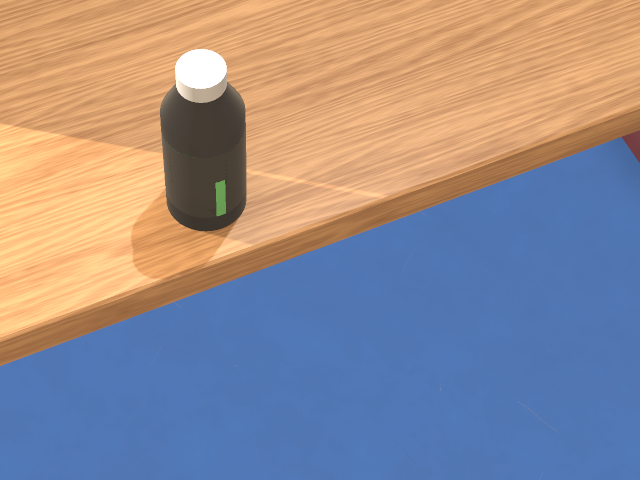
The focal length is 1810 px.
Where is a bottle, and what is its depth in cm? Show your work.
Location: (204, 144)
Edge pixels: (162, 140), (245, 139)
Span in pixels = √((245 - 162)² + (140 - 139)²) = 83 px
Physical span ≈ 5.0 cm
Distance from the camera = focal length × physical span / span in pixels = 1810 × 5.0 / 83 = 109.0 cm
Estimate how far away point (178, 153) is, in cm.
108.5
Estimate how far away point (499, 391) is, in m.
1.87
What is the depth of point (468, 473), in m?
1.82
